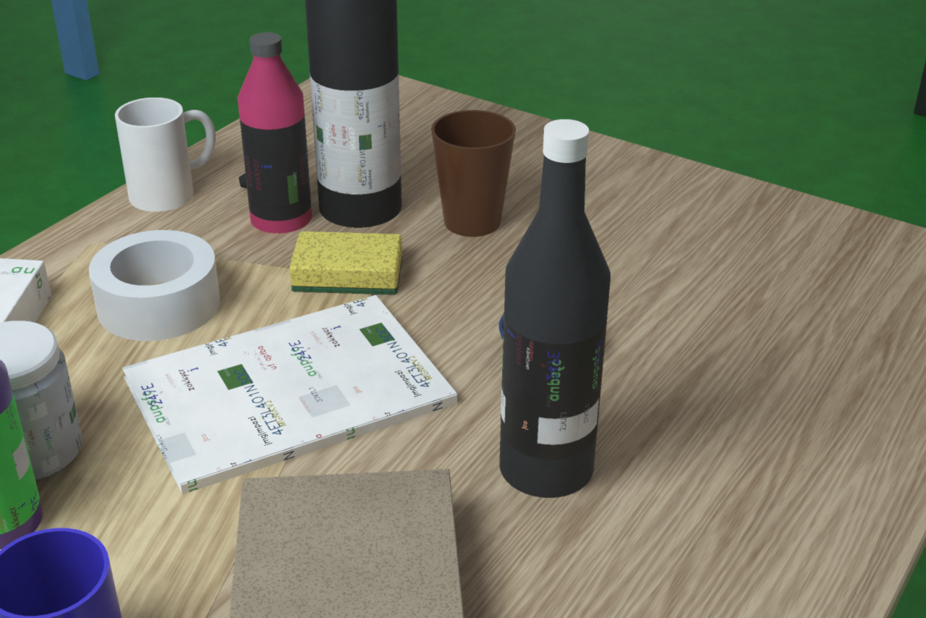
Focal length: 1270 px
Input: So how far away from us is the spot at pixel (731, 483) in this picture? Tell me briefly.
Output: That's 3.3 ft.
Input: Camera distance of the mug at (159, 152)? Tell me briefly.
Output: The camera is 4.3 ft from the mug at (159, 152).
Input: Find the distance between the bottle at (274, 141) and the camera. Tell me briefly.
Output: It's about 4.1 ft away.
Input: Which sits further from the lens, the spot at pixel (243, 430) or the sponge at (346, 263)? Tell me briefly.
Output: The sponge at (346, 263) is more distant.
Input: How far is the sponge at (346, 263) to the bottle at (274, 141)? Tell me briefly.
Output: About 0.5 ft.
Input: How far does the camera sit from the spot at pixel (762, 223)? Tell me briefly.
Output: The camera is 4.4 ft from the spot at pixel (762, 223).
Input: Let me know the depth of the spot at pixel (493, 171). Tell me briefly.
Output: 4.1 ft.
